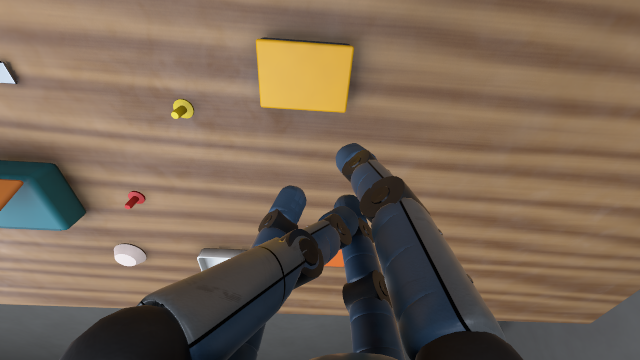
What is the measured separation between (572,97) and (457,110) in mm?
136

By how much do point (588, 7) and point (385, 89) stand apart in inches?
8.23

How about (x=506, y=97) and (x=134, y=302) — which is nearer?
(x=506, y=97)

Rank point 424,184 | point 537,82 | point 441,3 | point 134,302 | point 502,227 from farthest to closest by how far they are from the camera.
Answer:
point 134,302 > point 502,227 > point 424,184 > point 537,82 > point 441,3

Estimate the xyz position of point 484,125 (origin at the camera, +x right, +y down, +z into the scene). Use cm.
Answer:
(21.5, -7.1, 32.1)

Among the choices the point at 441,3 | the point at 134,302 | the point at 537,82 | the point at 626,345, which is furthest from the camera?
the point at 626,345

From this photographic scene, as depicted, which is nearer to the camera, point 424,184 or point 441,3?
point 441,3

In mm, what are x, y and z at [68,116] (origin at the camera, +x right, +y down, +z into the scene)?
(-322, -81, 315)

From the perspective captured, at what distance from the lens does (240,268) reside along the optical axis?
0.060m

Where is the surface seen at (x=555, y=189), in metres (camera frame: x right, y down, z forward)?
(0.365, 0.015, 0.382)

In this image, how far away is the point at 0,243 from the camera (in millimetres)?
454

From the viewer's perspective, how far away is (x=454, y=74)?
28.5 cm

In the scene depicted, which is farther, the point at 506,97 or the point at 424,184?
the point at 424,184

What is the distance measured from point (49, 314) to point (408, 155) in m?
3.118

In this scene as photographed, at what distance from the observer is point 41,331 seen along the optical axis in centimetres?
220.7

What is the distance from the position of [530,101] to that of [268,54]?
31.8cm

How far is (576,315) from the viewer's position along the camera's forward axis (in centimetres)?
60.6

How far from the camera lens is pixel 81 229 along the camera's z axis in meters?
0.433

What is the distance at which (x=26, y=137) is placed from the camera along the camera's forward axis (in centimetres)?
33.1

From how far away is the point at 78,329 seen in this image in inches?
86.01

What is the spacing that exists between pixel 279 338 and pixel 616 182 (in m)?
2.549

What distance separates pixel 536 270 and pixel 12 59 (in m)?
0.878

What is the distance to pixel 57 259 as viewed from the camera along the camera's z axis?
18.93 inches
